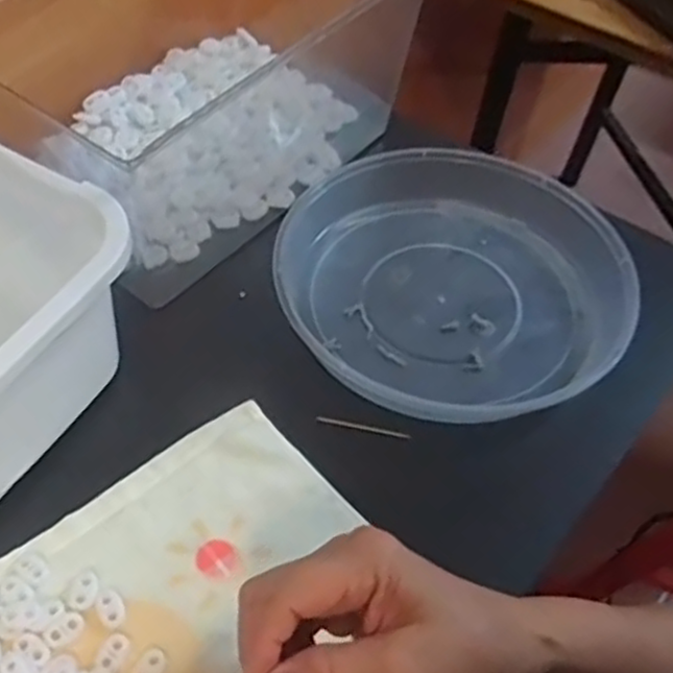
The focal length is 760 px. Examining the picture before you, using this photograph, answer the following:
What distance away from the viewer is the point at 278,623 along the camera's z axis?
0.985ft

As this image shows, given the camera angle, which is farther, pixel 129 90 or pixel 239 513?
pixel 129 90

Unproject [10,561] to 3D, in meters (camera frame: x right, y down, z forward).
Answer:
(-0.190, 0.131, 0.406)

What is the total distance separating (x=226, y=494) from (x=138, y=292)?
6.86 inches

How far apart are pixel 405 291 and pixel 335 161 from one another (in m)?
0.145

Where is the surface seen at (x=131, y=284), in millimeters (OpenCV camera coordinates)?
(-150, -36, 539)

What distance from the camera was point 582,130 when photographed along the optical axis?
173.8 cm

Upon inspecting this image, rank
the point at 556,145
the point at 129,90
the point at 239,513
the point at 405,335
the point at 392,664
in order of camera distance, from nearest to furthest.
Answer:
1. the point at 392,664
2. the point at 239,513
3. the point at 405,335
4. the point at 129,90
5. the point at 556,145

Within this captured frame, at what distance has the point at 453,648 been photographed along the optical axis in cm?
29.9

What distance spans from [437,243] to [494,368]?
0.397 ft

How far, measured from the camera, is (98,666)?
36.8 cm

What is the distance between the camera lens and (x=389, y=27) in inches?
25.38

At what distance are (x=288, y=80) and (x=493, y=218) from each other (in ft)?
0.727

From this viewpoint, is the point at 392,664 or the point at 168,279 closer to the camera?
the point at 392,664

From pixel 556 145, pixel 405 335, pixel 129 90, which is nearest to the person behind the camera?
pixel 405 335

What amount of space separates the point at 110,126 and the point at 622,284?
1.306 ft

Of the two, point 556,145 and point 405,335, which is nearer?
point 405,335

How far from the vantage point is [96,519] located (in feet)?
1.398

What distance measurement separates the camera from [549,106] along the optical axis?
1.729m

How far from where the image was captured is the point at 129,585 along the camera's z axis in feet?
1.313

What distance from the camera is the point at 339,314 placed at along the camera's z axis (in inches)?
21.51

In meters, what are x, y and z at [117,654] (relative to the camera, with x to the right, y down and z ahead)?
(-0.117, 0.170, 0.375)

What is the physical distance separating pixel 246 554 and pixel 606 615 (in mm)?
188
